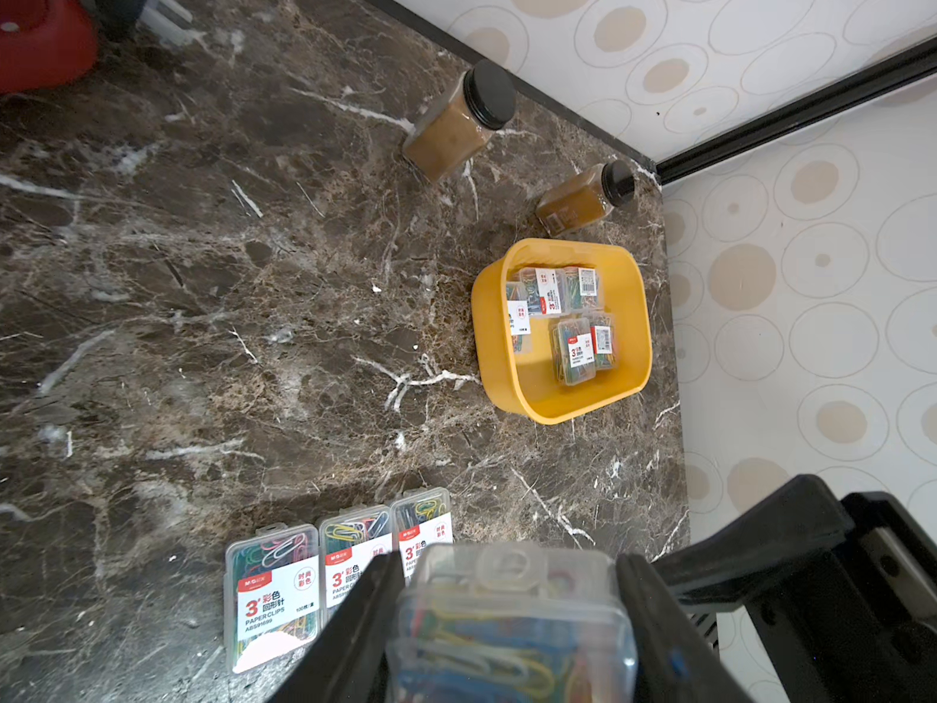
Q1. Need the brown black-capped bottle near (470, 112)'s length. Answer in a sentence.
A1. Along its longest axis, the brown black-capped bottle near (470, 112) measures 10.7 cm.

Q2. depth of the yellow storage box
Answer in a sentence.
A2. The yellow storage box lies at roughly 34.8 cm from the camera.

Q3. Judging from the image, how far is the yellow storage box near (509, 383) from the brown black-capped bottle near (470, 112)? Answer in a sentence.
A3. Between the yellow storage box near (509, 383) and the brown black-capped bottle near (470, 112), the distance is 20.3 cm.

